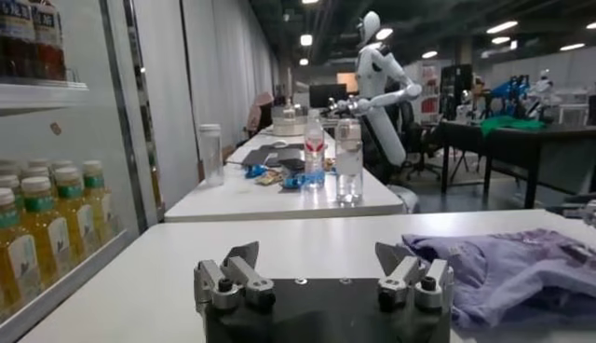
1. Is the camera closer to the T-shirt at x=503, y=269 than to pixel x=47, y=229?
yes
